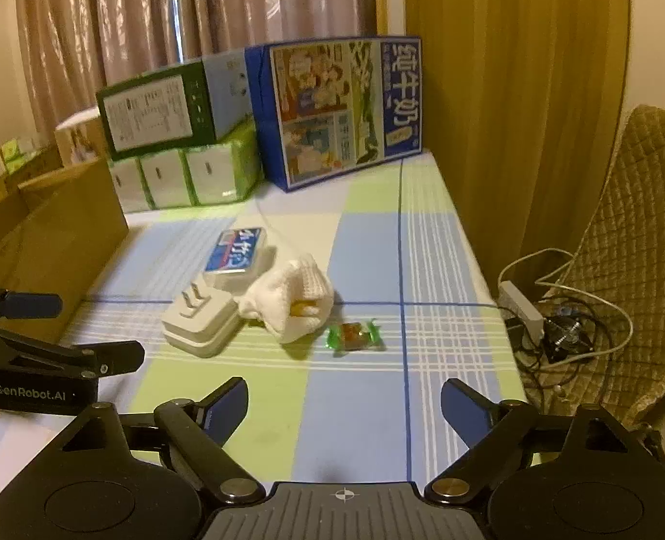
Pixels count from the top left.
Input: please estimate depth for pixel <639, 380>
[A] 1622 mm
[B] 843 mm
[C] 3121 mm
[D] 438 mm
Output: D
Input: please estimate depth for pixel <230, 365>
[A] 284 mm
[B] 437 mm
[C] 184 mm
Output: A
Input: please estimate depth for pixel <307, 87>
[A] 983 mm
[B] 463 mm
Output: B
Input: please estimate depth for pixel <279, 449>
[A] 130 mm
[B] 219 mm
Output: B
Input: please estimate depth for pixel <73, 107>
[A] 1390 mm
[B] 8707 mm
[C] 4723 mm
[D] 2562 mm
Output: A
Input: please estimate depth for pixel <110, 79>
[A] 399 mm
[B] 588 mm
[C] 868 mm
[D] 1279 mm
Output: D
